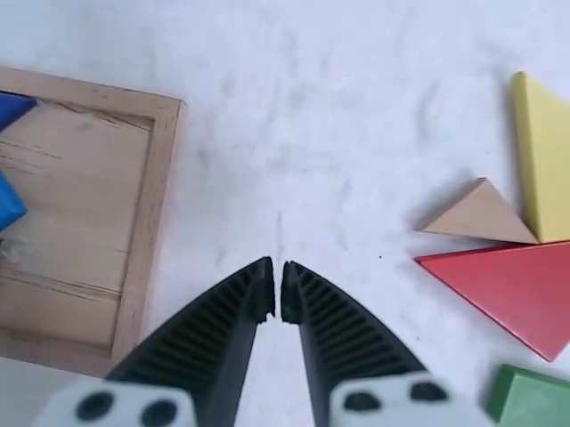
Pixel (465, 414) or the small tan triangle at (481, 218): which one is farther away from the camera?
the small tan triangle at (481, 218)
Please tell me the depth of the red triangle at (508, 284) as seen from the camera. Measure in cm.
15.8 centimeters
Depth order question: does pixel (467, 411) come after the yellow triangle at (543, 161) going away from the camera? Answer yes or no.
no
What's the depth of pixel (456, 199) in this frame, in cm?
16.1 centimeters
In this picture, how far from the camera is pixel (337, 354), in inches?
3.6 inches
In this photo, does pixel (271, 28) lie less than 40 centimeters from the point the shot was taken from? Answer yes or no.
yes
